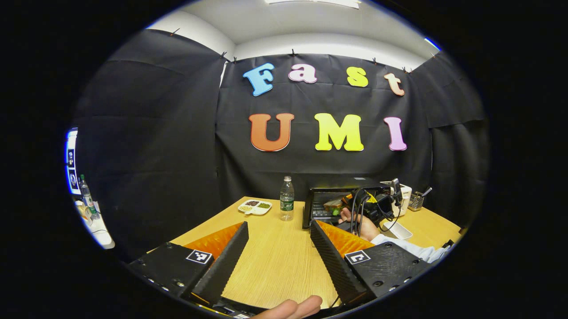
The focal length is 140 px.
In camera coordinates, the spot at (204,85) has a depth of 72.0 cm.
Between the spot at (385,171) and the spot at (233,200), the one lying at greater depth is the spot at (233,200).
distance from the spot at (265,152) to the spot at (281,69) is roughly 76.5 cm
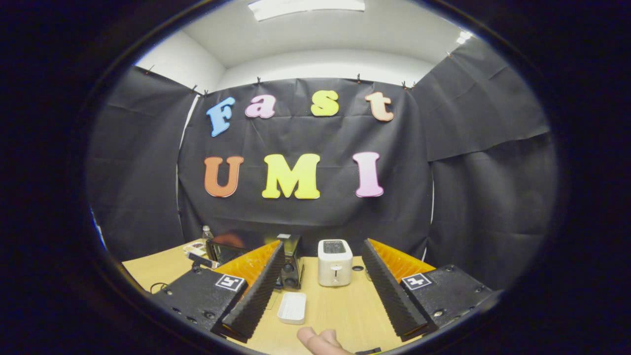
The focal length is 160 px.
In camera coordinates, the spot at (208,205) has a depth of 90.9 cm.
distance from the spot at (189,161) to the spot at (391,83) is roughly 184.7 cm
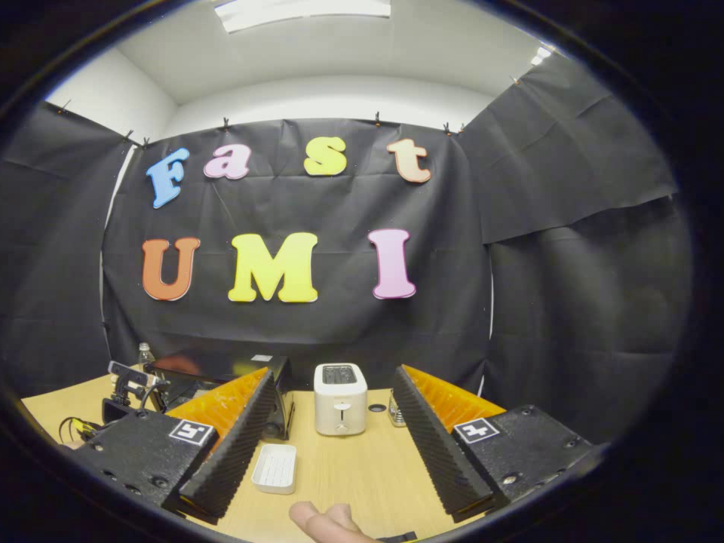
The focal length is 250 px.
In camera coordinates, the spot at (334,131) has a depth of 103.8 cm.
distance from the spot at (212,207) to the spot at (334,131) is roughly 73.5 cm
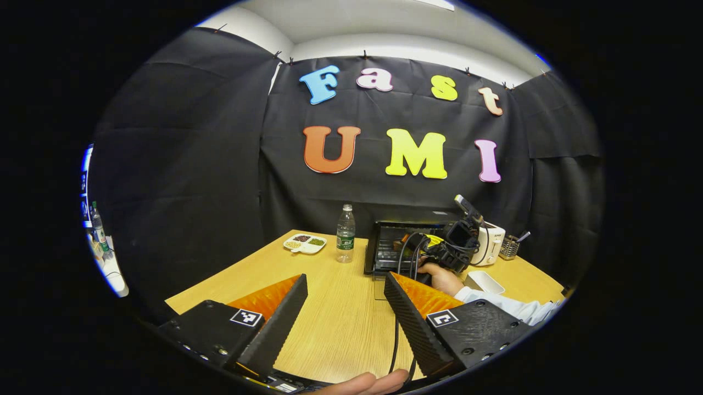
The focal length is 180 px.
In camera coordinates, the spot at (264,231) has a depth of 91.5 cm.
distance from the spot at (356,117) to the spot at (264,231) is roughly 88.9 cm
